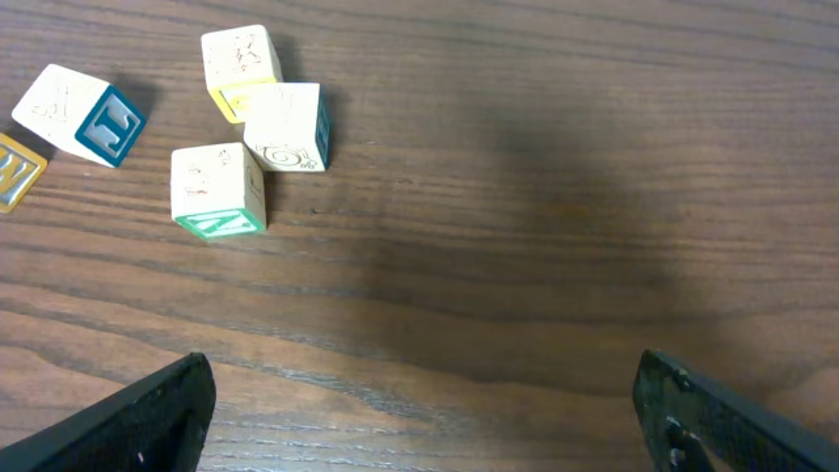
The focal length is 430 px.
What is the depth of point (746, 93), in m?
0.230
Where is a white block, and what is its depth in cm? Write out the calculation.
Location: (290, 125)
Opposite edges: (287, 83), (287, 171)
Size in the image = 171 - 83 = 88 px
True size: about 3.9 cm
Depth = focal length * true size / size in the image = 430 * 3.9 / 88 = 19.1 cm
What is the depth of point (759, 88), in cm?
23.1
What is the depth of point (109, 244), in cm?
19.2
